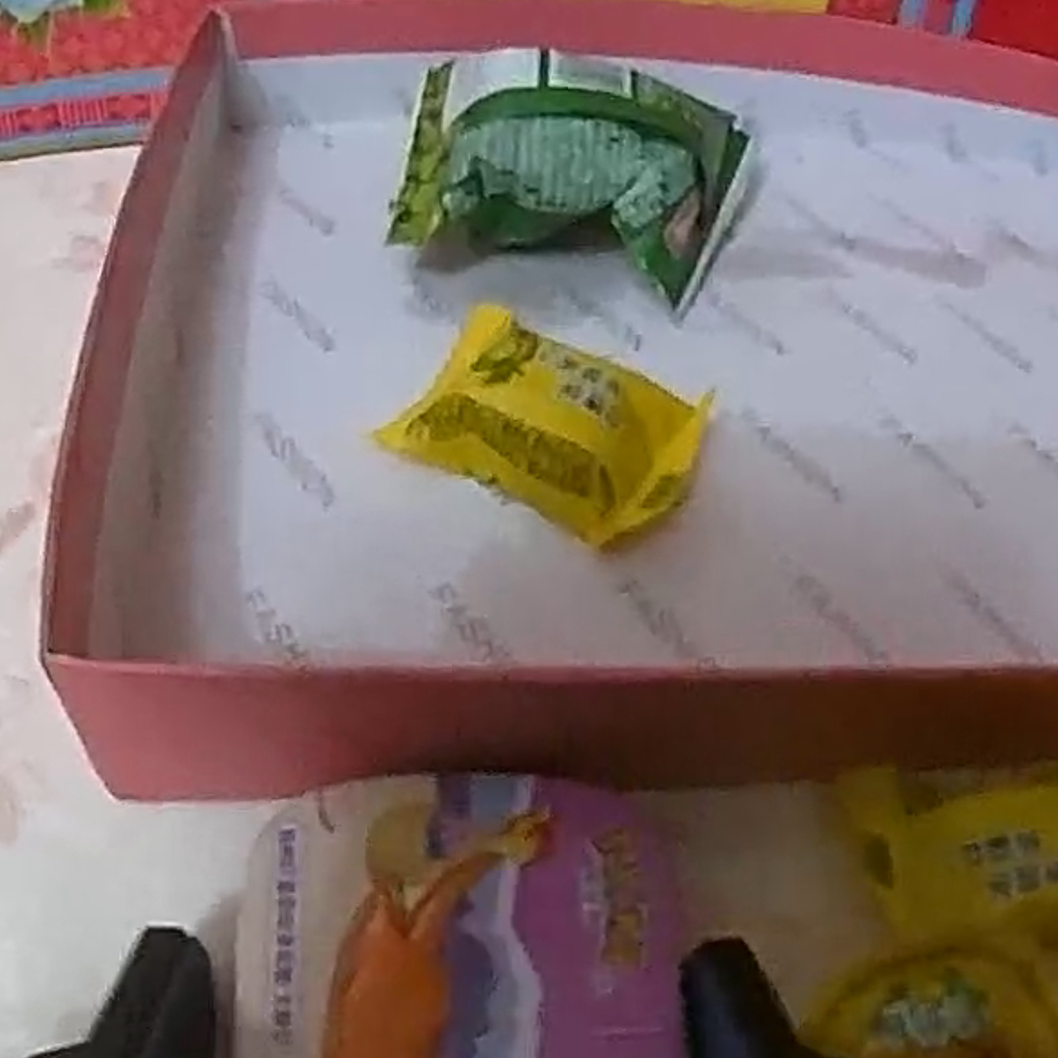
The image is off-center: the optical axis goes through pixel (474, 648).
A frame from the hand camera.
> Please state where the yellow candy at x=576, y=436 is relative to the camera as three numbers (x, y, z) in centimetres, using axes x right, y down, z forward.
1.9, -3.2, 15.1
